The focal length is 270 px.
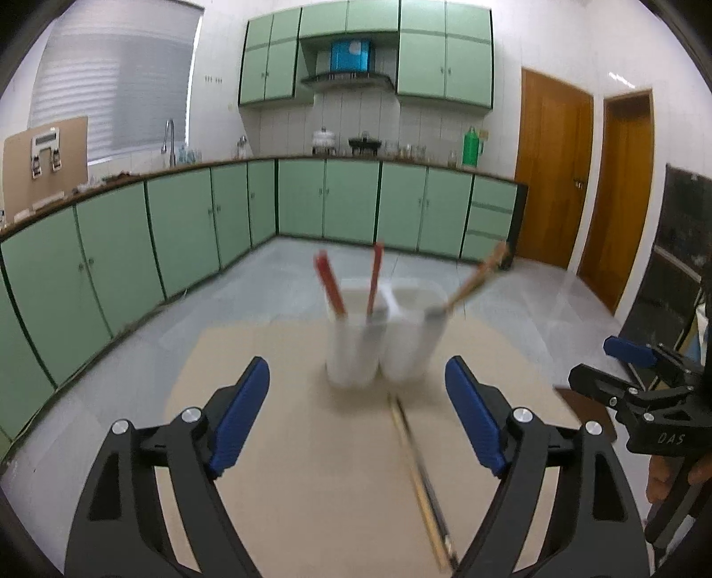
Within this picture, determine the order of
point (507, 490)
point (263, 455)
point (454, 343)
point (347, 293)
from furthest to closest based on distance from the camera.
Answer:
point (454, 343) > point (347, 293) > point (263, 455) > point (507, 490)

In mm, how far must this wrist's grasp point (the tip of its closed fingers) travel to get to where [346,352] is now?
181

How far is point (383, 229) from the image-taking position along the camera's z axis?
2213 mm

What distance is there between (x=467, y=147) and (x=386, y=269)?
45.65 inches

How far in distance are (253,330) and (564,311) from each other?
1999 millimetres

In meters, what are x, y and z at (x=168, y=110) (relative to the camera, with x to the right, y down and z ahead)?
(-1.415, -1.355, 1.328)

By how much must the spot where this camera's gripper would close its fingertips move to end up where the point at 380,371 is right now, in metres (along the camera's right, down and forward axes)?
(0.032, 0.078, 0.247)

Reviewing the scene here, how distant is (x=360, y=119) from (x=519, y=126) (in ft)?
5.107

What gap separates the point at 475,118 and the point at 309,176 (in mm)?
1640

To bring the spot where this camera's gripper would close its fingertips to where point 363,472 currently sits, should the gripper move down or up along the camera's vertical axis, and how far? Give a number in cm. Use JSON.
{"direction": "down", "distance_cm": 15.4}

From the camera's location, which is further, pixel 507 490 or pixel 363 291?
pixel 363 291

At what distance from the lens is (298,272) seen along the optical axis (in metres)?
1.830

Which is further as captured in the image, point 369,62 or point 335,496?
point 369,62

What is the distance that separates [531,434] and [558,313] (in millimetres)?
2003

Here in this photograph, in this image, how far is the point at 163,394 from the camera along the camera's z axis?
31.89 inches

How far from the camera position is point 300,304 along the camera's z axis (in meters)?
1.471

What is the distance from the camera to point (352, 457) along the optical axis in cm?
25.6

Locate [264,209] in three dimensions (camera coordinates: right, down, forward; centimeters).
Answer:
(-79.5, -69.6, 216.0)

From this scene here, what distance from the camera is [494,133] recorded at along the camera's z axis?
202.0cm

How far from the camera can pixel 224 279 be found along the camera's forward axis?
1.668 metres

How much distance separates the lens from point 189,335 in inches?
44.78

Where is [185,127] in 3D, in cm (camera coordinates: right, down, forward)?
(-137.3, -131.2, 156.8)

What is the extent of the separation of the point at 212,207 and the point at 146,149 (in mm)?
754

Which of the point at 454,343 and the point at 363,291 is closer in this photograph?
the point at 363,291

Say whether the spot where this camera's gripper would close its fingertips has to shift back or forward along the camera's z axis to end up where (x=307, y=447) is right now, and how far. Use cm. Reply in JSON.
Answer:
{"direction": "forward", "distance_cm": 13.2}

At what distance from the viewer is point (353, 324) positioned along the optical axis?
281mm

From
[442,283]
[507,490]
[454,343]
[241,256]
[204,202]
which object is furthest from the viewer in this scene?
[241,256]
